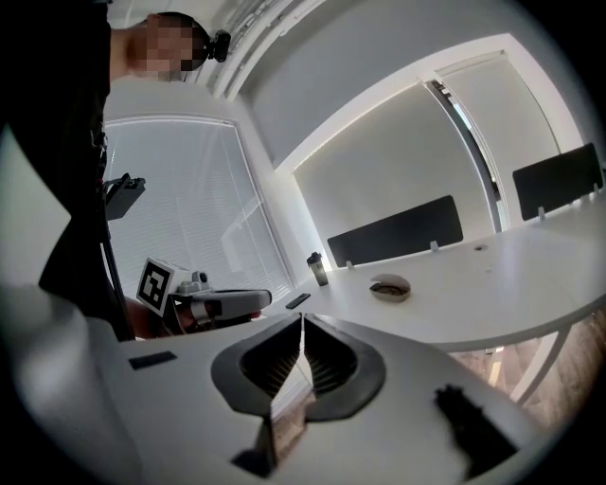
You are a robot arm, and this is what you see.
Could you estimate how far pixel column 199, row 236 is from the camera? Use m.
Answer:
0.729 m
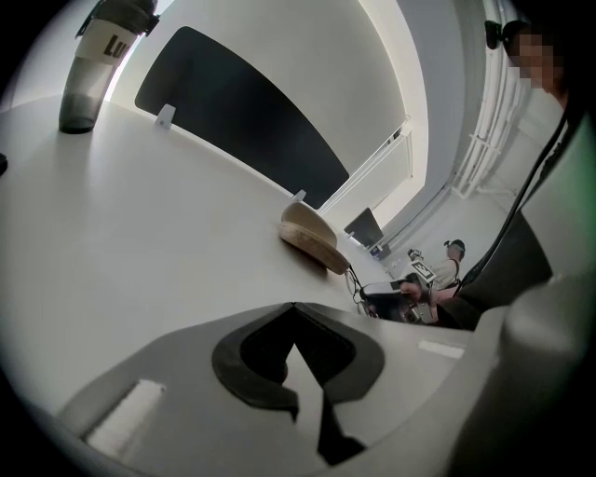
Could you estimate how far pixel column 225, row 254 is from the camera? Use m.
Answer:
0.157 m
